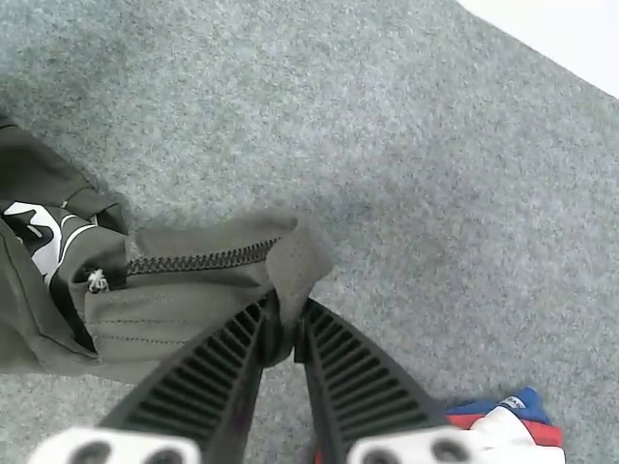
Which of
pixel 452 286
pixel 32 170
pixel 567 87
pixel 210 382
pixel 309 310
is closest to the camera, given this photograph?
pixel 210 382

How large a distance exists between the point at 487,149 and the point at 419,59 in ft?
0.31

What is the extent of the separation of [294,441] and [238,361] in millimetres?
228

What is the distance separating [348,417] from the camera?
0.287 ft

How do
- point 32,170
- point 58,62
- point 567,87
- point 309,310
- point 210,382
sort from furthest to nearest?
point 567,87
point 58,62
point 32,170
point 309,310
point 210,382

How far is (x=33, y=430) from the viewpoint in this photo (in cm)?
25.9

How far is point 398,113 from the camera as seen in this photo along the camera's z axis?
34.7 cm

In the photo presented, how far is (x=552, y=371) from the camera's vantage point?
0.36 metres

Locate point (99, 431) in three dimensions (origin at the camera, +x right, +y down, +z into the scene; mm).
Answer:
(-37, 33, 74)

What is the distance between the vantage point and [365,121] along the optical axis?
0.34 metres

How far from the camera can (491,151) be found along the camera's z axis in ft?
1.20

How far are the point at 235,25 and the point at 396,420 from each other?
30.8 centimetres

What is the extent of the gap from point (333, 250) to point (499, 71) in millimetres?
218

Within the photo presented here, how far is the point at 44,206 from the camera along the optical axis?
241 millimetres

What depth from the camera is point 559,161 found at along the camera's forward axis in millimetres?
384

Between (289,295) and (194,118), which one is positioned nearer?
(289,295)

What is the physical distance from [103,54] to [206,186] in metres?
0.11

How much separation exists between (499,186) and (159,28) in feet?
0.94

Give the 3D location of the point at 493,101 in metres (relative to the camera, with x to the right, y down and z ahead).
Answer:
(0.148, -0.112, 0.372)

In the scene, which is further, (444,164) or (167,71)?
(444,164)

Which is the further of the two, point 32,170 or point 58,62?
point 58,62

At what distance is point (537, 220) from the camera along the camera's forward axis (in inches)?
14.63

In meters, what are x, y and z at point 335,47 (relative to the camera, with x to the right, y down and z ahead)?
(0.013, -0.143, 0.337)
